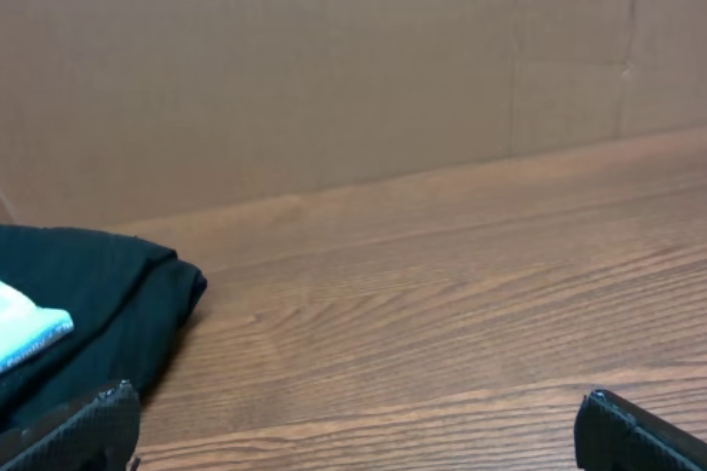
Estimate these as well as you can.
- How far apart are the jaw tips and the black cloth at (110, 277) in cm? Just the number.
= 31.5
